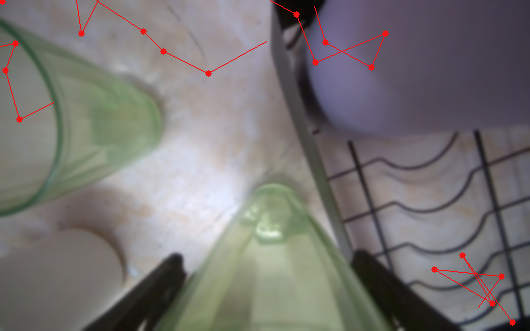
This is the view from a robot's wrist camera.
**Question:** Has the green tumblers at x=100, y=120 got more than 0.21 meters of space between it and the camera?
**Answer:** No

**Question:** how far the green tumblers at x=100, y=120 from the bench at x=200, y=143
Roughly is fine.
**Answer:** Approximately 0.08 meters

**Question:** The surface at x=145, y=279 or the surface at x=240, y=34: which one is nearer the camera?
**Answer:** The surface at x=145, y=279

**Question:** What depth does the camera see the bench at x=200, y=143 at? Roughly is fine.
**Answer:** Approximately 0.17 meters

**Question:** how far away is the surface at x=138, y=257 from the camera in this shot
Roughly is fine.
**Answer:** Approximately 0.19 meters

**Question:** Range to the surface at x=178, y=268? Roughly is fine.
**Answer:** Approximately 0.10 meters

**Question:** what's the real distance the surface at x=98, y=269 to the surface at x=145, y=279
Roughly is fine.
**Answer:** Approximately 0.13 meters

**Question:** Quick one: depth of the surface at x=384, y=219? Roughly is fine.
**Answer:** Approximately 0.17 meters

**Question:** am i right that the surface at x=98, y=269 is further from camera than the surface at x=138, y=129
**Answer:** Yes

